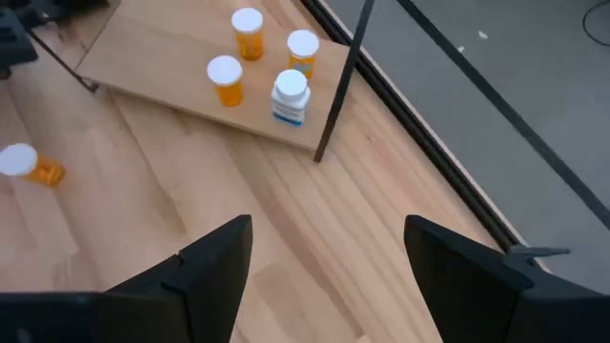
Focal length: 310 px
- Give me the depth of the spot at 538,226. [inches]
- Approx. 54.7in
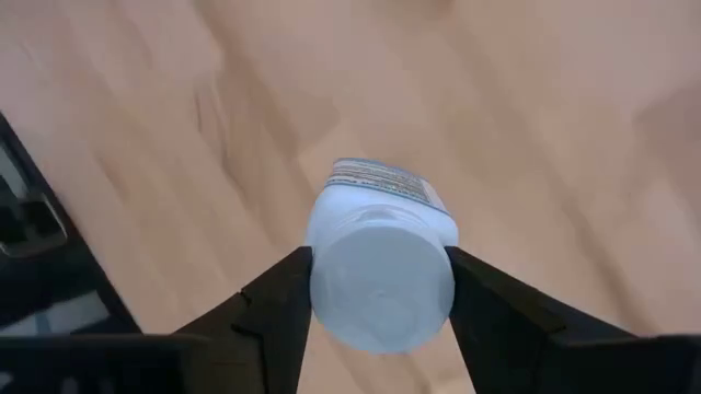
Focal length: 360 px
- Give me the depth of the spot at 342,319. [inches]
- Approx. 3.7in
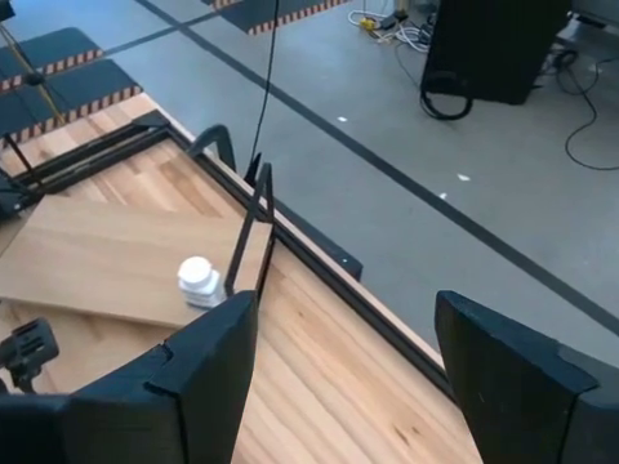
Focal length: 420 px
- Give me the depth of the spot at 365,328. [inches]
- Approx. 24.7in
